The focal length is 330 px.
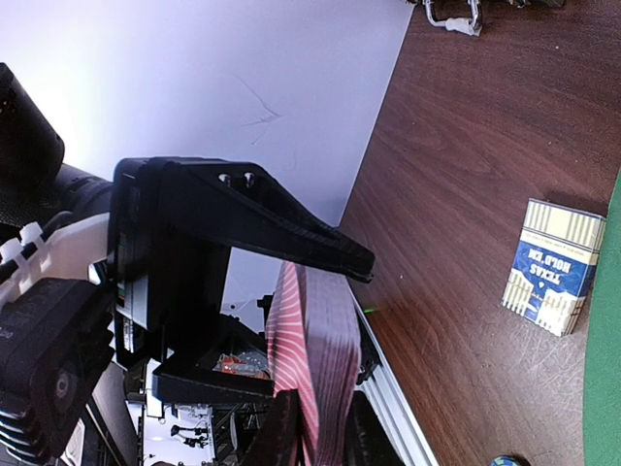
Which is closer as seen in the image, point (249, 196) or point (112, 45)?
point (249, 196)

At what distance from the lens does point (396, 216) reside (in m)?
0.433

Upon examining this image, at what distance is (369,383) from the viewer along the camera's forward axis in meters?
0.441

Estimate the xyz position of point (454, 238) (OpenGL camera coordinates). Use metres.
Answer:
(0.147, -0.008, -0.327)

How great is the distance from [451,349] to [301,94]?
423 mm

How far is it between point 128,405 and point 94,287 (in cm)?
404.8

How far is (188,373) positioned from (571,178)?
28.6 centimetres

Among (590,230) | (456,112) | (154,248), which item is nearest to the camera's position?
(154,248)

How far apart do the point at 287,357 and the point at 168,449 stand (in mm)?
3999

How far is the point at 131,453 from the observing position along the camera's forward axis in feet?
11.833

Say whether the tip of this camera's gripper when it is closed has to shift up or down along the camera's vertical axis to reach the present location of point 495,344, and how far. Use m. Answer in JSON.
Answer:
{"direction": "down", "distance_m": 0.049}

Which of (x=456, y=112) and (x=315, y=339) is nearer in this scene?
(x=315, y=339)

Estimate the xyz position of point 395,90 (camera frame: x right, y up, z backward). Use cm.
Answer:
(11.9, 20.8, -45.1)

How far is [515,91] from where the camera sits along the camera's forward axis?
0.830ft

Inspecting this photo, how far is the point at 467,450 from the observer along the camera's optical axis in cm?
25.6

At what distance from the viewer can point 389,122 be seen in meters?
0.465

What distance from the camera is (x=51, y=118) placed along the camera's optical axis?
416 mm

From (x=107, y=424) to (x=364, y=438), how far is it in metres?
5.310

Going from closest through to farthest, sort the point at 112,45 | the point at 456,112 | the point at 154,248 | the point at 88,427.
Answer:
1. the point at 154,248
2. the point at 456,112
3. the point at 112,45
4. the point at 88,427

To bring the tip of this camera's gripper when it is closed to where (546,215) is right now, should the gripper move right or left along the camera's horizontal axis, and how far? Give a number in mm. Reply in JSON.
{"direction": "right", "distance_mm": 173}

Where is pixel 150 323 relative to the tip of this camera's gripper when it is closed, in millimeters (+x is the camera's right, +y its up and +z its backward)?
(-68, 17, -26)

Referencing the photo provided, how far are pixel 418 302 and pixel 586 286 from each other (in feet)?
0.688

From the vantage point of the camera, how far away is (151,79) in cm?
43.3

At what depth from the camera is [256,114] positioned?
0.504m

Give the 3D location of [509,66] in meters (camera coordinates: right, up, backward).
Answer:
(0.192, 0.162, -0.258)

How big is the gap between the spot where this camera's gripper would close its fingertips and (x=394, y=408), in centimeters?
35.1

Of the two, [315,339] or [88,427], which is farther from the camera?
[88,427]
